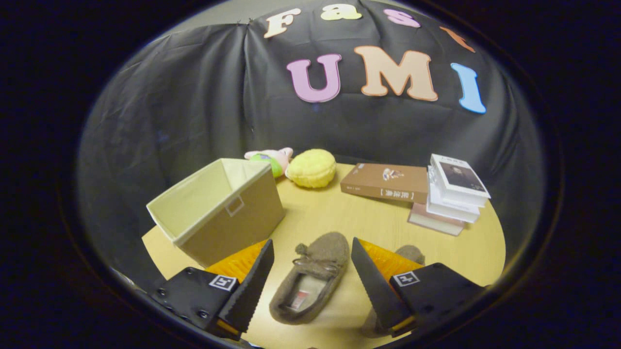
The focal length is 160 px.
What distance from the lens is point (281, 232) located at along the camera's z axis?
0.367 metres

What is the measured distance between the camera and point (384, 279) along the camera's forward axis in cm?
7.1

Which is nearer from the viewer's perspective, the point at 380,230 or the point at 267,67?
the point at 380,230

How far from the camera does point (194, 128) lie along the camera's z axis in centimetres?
63.2

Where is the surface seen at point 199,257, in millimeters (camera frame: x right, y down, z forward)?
(-179, 138, 170)

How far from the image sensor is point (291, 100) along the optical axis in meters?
0.747

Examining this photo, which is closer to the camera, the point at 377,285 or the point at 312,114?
the point at 377,285

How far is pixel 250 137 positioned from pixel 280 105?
0.978 feet

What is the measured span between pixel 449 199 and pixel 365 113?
21.62 inches

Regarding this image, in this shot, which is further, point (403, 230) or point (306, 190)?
point (306, 190)

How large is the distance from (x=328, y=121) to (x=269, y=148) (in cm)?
41.7

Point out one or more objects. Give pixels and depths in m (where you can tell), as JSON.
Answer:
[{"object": "yellow bun-shaped toy", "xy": [311, 168], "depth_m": 0.479}, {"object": "grey-brown slipper", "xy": [311, 278]}, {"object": "brown book", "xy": [385, 182], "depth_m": 0.427}, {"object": "round wooden table", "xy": [349, 218], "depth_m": 0.389}, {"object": "beige fabric storage box", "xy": [220, 210], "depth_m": 0.216}]

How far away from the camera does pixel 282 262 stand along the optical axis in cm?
29.2

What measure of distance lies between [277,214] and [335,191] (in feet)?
0.671

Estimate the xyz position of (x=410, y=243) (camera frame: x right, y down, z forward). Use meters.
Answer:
(0.220, 0.165, 0.288)

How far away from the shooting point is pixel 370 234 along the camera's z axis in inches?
13.11

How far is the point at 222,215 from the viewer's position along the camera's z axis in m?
0.220

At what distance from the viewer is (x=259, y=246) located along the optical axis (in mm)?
123
